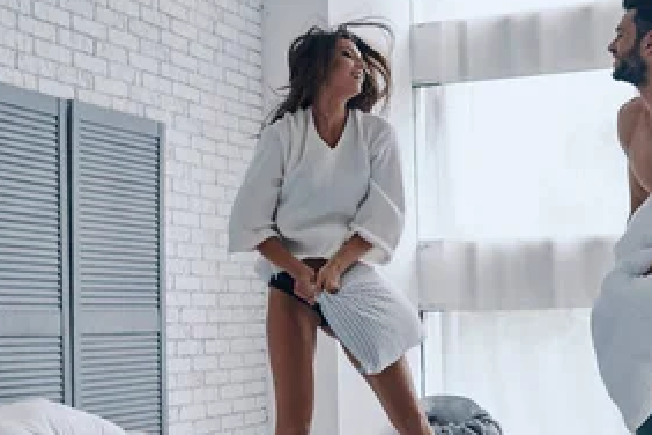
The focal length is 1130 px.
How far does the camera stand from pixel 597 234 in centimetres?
586

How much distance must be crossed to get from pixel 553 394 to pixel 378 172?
3097 millimetres

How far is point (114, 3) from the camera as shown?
453 cm

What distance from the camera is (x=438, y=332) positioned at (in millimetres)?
6300

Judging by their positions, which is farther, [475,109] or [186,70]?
[475,109]

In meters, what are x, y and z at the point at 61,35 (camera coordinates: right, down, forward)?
(-0.96, -0.66, 4.20)

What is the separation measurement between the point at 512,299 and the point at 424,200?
77 cm

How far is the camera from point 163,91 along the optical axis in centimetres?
483

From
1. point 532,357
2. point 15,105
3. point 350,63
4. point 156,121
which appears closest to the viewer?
point 350,63

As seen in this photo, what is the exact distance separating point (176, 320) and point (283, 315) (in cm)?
176

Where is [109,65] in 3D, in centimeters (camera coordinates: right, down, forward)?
(-84, -59, 447)

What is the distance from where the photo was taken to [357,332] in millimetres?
3077

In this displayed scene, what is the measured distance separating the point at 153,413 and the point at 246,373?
84 cm

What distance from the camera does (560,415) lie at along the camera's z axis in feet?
19.3

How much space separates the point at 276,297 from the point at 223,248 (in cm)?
206

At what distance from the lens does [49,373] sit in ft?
13.0

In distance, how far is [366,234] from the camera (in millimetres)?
3126

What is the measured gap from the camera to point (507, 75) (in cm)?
613

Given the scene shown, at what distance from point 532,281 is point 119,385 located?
98.4 inches

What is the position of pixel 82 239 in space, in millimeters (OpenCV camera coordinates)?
(-894, 82, 4190)

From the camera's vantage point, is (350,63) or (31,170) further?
(31,170)

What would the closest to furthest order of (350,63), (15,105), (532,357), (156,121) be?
(350,63), (15,105), (156,121), (532,357)

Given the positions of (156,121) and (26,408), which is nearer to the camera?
(26,408)
